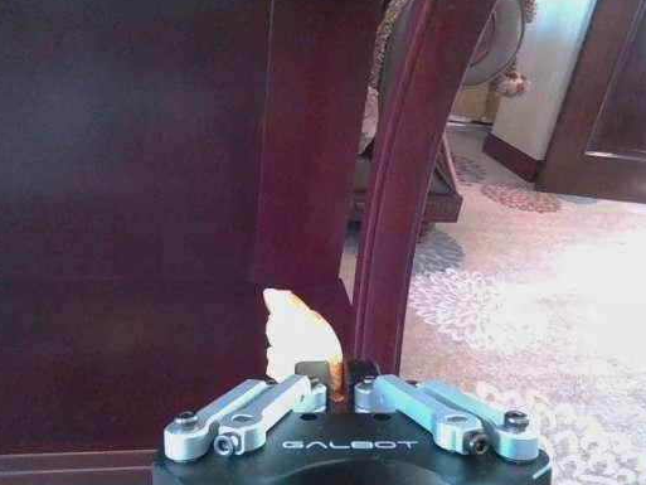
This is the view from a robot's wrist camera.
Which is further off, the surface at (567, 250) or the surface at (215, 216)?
The surface at (567, 250)
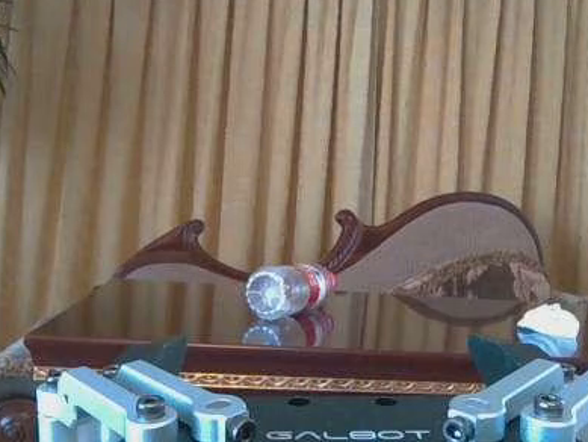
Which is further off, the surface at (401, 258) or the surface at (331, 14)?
The surface at (331, 14)
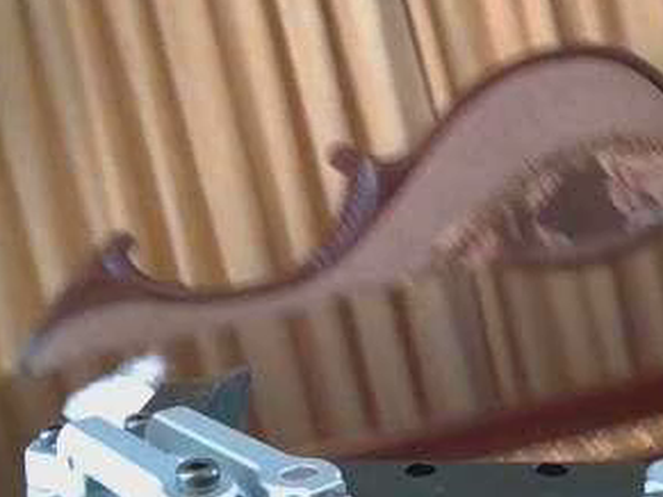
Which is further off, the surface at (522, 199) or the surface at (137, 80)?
The surface at (137, 80)
